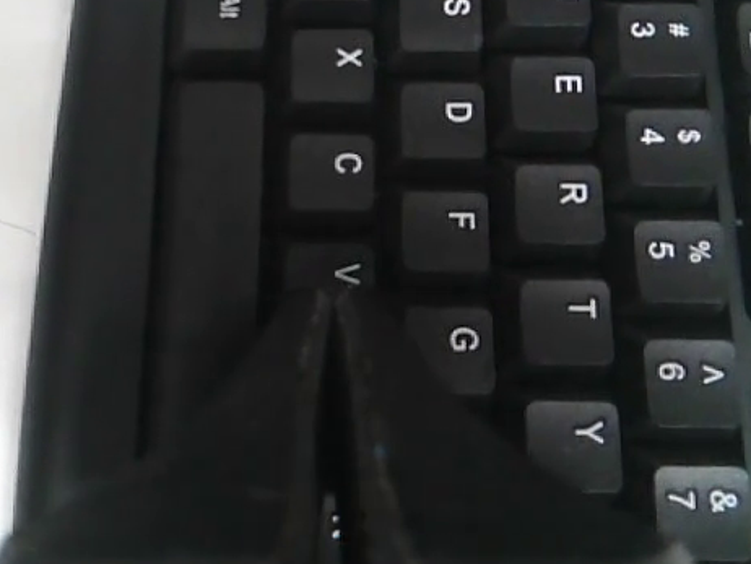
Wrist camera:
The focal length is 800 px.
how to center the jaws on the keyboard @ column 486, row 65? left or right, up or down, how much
0.028 m to the right / 0.041 m up
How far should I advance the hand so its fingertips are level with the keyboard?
approx. 0.034 m
